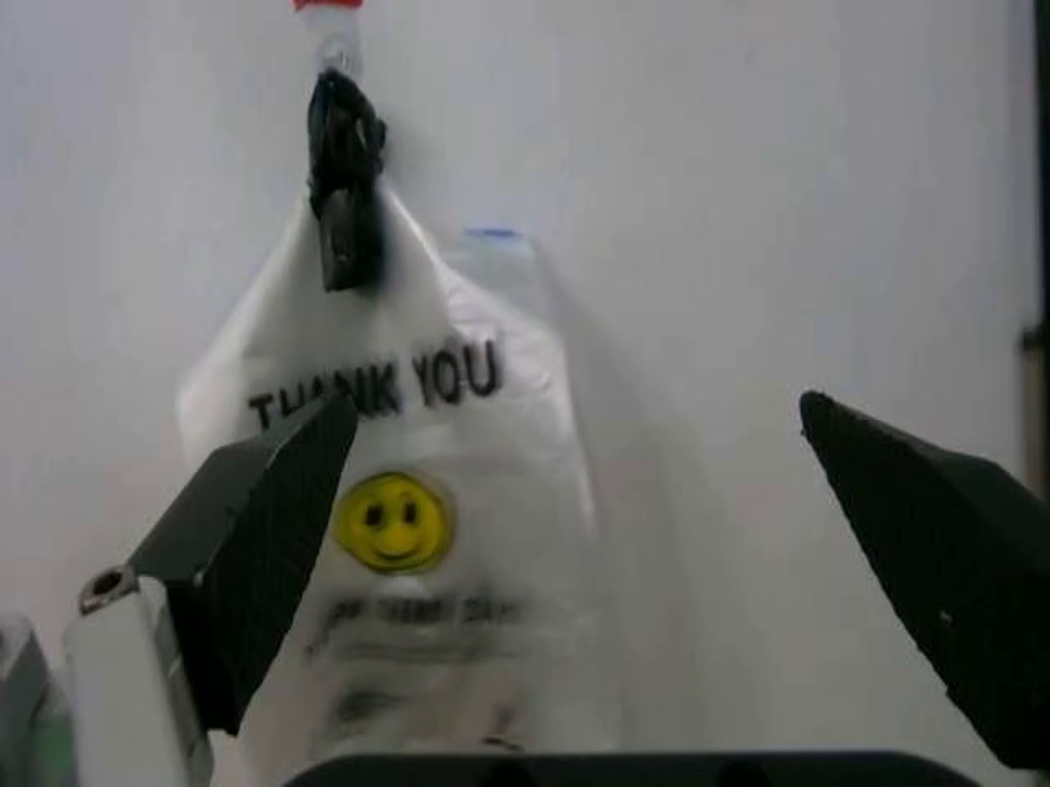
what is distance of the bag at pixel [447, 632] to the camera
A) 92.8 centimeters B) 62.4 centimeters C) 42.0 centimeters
C)
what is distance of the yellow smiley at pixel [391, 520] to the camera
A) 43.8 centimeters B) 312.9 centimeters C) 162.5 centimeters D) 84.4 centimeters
A)
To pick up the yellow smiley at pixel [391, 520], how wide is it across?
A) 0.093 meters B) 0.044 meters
A)
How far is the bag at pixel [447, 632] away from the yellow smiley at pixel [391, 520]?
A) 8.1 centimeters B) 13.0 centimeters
A)
